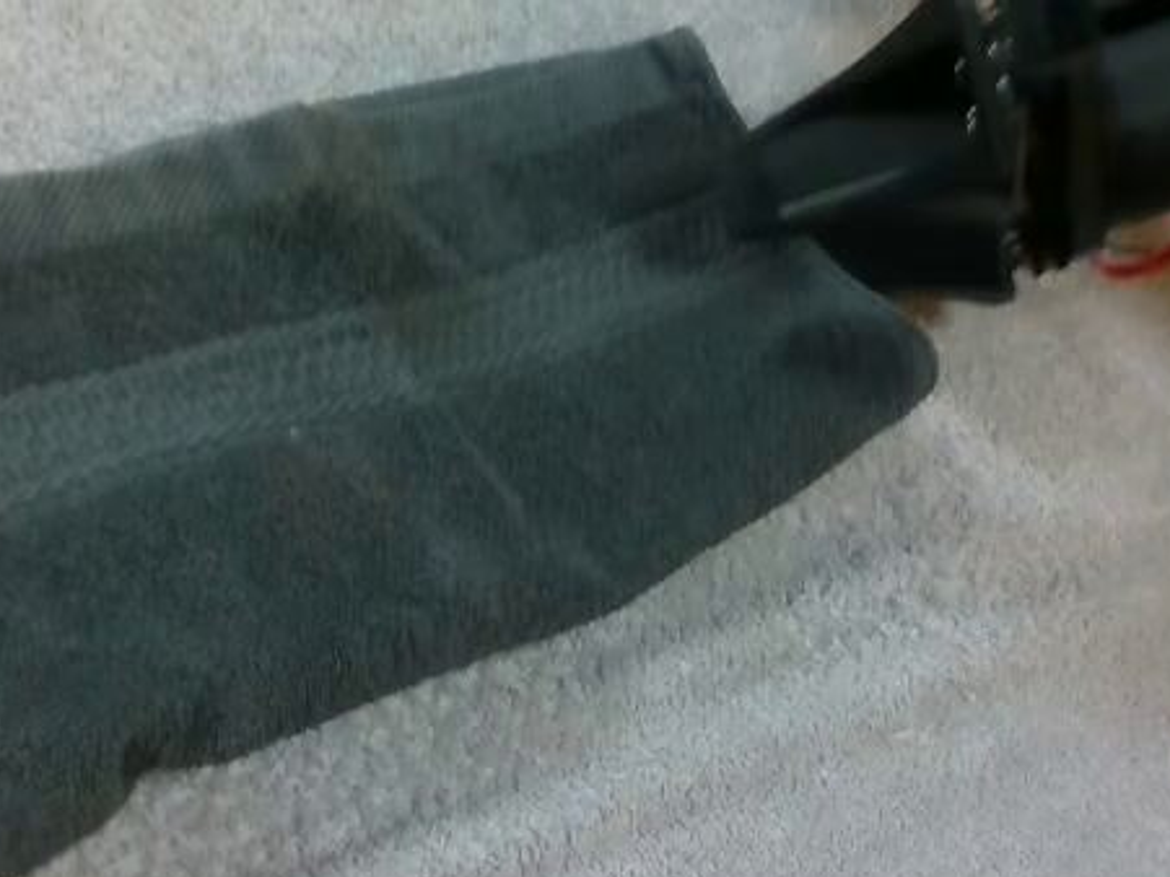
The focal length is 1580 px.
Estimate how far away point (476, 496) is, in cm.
39.4
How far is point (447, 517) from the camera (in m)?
0.39
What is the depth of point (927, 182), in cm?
38.8
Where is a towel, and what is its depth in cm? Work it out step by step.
Position in the image: (315, 520)
Edge pixels: (207, 129), (451, 668)
Size in the image = sqrt((451 - 207)^2 + (668 - 129)^2) = 592 px
Physical size ≈ 14.5 cm
Distance = focal length * physical size / size in the image = 1580 * 14.5 / 592 = 38.7 cm
